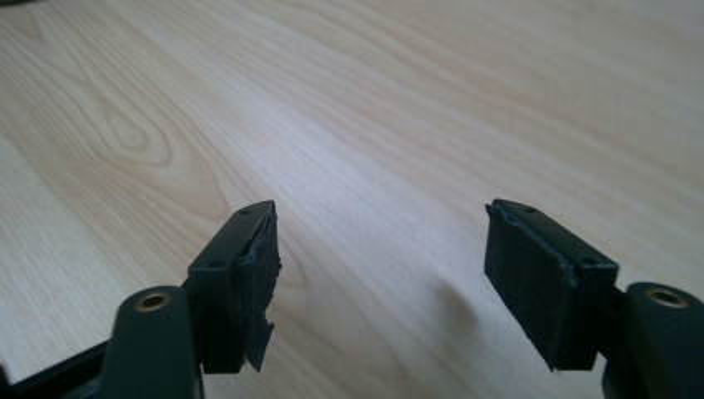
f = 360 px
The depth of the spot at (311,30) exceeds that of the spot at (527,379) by 89mm.
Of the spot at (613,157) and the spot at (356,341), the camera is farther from the spot at (613,157).
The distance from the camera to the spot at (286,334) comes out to 116mm.
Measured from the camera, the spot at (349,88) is 177mm away.
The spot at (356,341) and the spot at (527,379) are 55mm apart.
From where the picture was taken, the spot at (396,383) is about 111mm away.
